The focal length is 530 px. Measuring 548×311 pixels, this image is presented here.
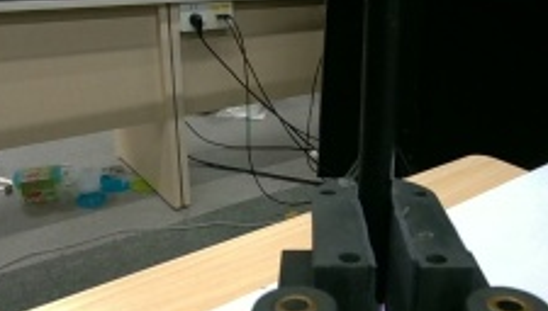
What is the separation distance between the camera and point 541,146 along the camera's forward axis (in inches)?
43.19

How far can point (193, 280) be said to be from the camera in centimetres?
41.7

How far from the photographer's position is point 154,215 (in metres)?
1.794

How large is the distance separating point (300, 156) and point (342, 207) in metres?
2.074

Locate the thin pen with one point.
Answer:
(371,78)

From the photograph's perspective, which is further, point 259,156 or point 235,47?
point 259,156

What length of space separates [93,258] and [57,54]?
0.575m

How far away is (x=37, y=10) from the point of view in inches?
53.45

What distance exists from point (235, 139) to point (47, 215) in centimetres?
82.7

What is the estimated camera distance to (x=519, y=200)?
493 millimetres

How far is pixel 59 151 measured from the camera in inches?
85.73

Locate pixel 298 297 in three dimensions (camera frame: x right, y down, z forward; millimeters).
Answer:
(4, 20, 74)

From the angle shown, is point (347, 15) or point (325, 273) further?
point (347, 15)

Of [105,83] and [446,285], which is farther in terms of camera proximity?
[105,83]

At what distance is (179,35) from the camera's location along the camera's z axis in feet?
5.097

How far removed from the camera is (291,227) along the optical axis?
1.617ft

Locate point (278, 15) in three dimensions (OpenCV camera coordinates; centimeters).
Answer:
(2.1, -43.7, 169.2)

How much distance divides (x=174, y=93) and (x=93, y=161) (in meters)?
0.649
